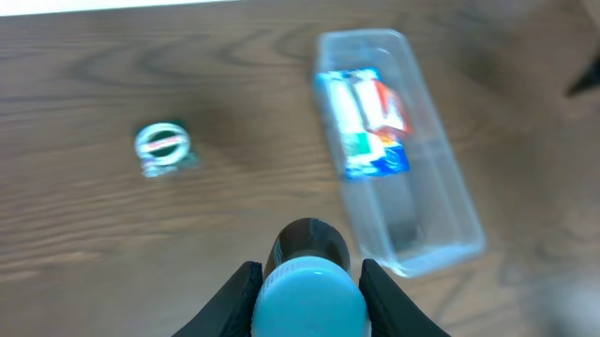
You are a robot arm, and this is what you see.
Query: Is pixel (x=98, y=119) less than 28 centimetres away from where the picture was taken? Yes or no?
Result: no
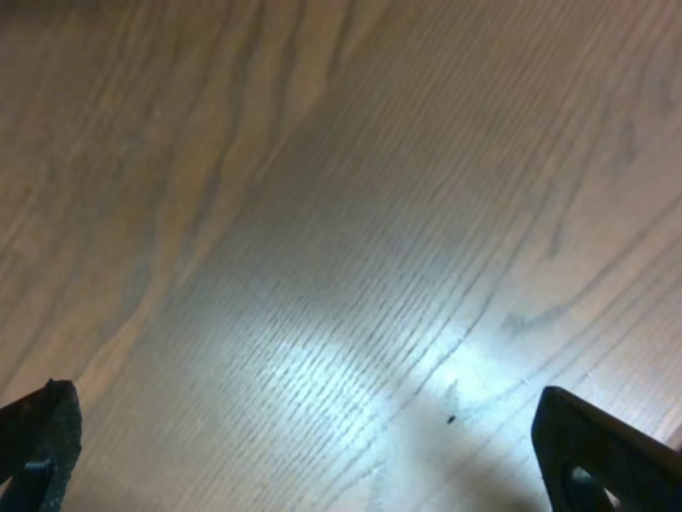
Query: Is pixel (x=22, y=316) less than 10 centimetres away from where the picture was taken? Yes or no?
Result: no
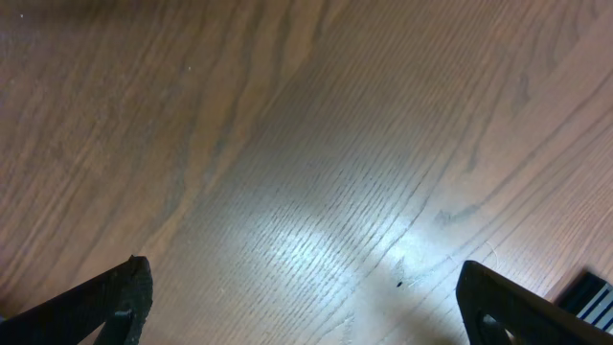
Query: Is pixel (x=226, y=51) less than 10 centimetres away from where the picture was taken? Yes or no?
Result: no
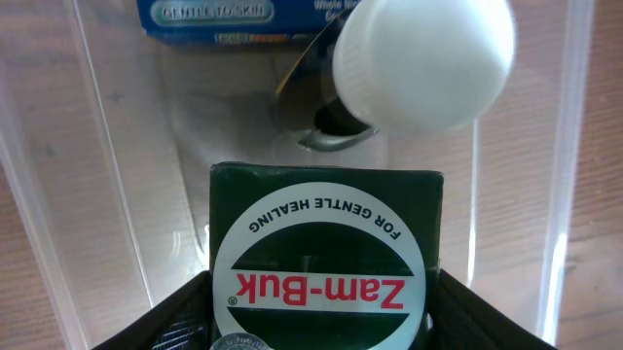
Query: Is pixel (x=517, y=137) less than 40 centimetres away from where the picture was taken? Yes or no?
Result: yes
